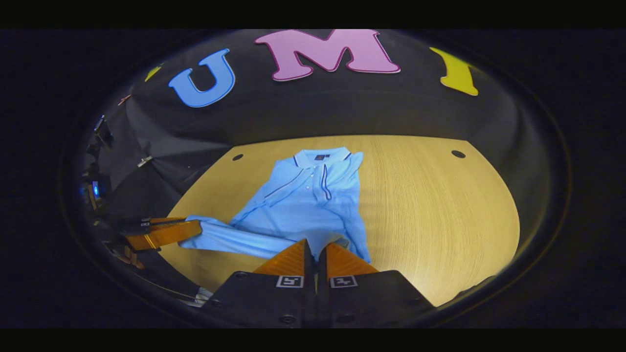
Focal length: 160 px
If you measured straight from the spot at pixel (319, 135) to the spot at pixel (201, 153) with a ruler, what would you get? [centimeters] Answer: 60.6 centimeters
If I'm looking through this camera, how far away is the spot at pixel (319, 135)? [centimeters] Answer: 61.4 centimeters
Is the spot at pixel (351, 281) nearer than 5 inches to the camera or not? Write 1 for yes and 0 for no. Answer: 1
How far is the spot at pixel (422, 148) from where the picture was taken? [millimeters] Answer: 442 millimeters
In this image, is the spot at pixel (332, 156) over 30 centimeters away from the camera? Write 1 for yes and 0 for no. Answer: 1
